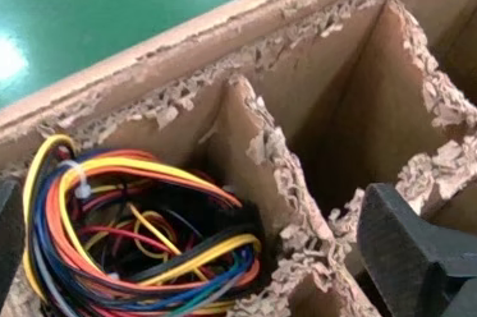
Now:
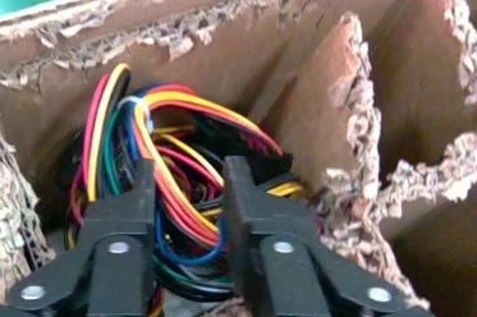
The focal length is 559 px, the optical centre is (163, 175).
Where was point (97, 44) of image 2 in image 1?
[92, 126]
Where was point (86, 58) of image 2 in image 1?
[84, 140]
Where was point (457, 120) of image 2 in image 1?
[432, 138]
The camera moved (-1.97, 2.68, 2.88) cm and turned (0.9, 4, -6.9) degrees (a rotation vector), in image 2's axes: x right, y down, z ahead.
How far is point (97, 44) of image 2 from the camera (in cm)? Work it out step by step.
In image 1: (92, 126)
Lens distortion: small
With the camera's turn undone = (92, 126) rotated by (-0.9, -4, 6.9) degrees = (58, 124)
Parallax in y = 124 − 44 = 80 px
Pixels from centre = 124 − 175 = -51 px
Depth = (focal length × move down − pixels from centre × move ahead) ÷ parallax = (559 × 2.68 − (-51) × 2.88) ÷ 80 = (1498.12 − (-146.88)) ÷ 80 = 1645 ÷ 80 = 20.6 cm
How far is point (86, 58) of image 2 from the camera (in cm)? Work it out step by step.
In image 1: (84, 140)
Lens distortion: small
With the camera's turn undone = (84, 140) rotated by (-0.9, -4, 6.9) degrees = (48, 137)
Parallax in y = 137 − 58 = 79 px
Pixels from centre = 137 − 175 = -38 px
Depth = (focal length × move down − pixels from centre × move ahead) ÷ parallax = (559 × 2.68 − (-38) × 2.88) ÷ 79 = (1498.12 − (-109.44)) ÷ 79 = 1607.56 ÷ 79 = 20.3 cm
